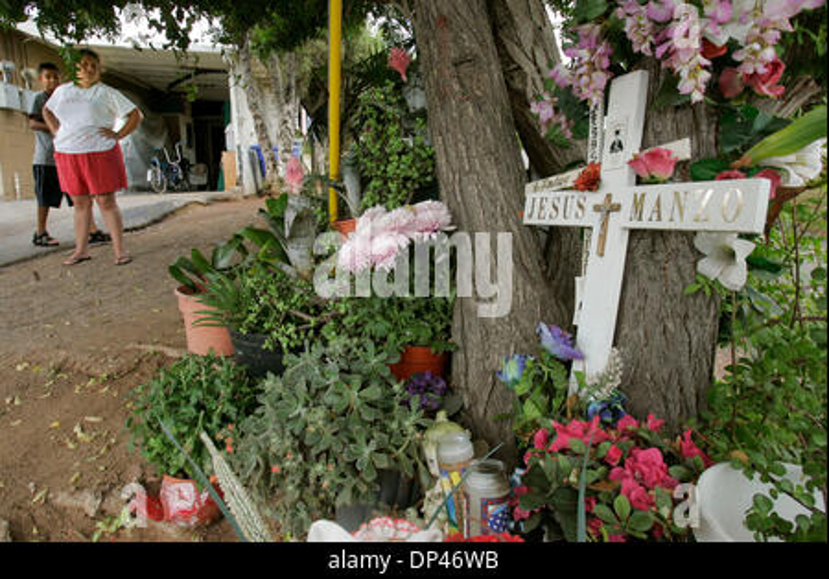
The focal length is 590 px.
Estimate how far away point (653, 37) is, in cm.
127.9
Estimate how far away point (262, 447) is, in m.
1.57
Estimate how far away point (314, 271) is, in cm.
202.1
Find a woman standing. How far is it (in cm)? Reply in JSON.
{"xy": [91, 150], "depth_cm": 400.8}
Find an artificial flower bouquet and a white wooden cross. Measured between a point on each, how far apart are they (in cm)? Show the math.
Artificial flower bouquet: at (608, 480), depth ~ 126.6 cm
White wooden cross: at (634, 214), depth ~ 138.7 cm
Difference across the image ~ 59.3 cm
Depth difference = 138.7 - 126.6 = 12.1 cm
Straight-line distance = sqrt(difference across the image**2 + depth difference**2) = sqrt(59.3**2 + 12.1**2) = 60.5 cm
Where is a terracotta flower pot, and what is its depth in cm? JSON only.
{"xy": [201, 332], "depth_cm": 241.7}
